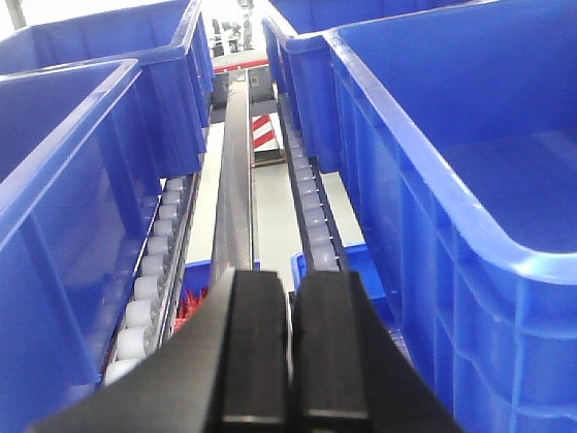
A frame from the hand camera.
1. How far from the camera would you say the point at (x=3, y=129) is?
53.7 centimeters
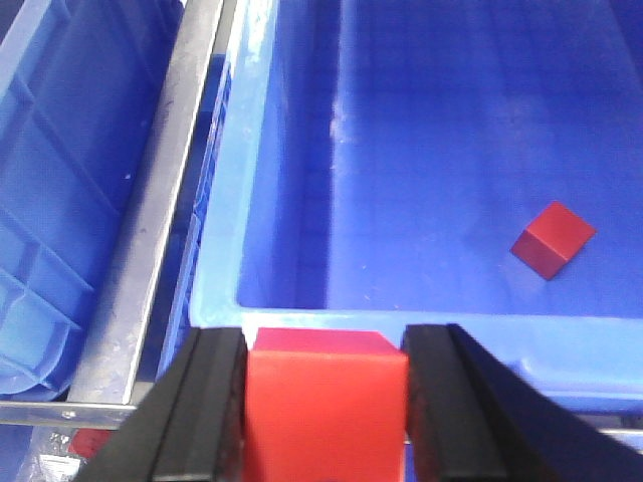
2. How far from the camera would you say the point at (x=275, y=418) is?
9.5 centimeters
